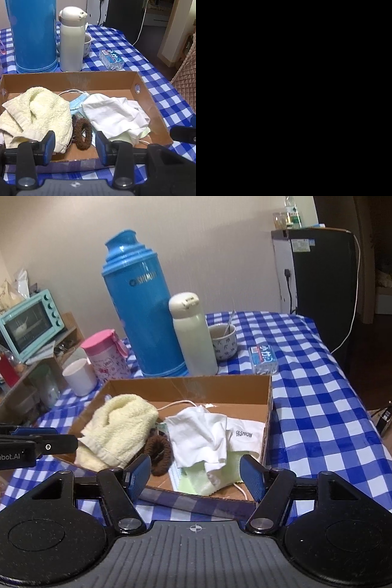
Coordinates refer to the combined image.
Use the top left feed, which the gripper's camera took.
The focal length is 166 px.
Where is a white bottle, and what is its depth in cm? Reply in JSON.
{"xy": [72, 42], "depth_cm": 41.8}
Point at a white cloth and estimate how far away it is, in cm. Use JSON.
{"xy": [113, 113], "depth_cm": 32.2}
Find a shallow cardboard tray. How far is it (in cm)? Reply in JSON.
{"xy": [71, 80], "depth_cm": 40.4}
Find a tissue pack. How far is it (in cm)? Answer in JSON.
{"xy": [112, 60], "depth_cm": 50.3}
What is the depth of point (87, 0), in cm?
105.4
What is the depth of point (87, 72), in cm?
39.4
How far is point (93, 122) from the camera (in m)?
0.329
